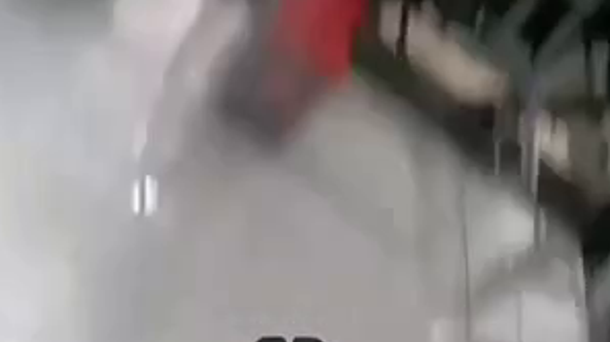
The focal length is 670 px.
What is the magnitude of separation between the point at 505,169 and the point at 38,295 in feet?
1.56

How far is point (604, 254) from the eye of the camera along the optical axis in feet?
2.42

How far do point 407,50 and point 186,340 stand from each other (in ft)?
1.37

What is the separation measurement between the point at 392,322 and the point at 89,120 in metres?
0.27

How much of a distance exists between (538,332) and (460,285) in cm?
9.6

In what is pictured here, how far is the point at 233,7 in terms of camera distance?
62.1cm

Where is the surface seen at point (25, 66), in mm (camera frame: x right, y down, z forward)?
(-187, -70, 439)

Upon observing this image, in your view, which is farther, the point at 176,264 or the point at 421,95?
the point at 421,95

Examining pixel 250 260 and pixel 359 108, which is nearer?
pixel 250 260

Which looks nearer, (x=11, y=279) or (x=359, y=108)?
(x=11, y=279)

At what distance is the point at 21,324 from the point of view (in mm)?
333

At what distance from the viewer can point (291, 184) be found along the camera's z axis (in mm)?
529

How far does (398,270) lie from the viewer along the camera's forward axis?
0.55 m

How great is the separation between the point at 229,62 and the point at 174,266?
18.1cm

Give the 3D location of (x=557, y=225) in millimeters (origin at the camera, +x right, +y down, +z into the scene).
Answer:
(270, 61, 751)

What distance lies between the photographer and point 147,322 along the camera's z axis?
38.0 cm

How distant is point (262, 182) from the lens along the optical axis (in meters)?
0.51

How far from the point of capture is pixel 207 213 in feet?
1.51

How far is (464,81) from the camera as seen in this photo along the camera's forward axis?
723 millimetres

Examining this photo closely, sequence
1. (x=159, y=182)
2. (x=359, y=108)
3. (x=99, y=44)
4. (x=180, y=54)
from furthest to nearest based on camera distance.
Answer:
(x=359, y=108)
(x=180, y=54)
(x=99, y=44)
(x=159, y=182)

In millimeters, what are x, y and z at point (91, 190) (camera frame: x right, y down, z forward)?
(-135, 12, 412)

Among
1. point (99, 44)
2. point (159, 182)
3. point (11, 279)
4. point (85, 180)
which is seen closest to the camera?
point (11, 279)

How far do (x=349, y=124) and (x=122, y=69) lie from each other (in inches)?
8.67
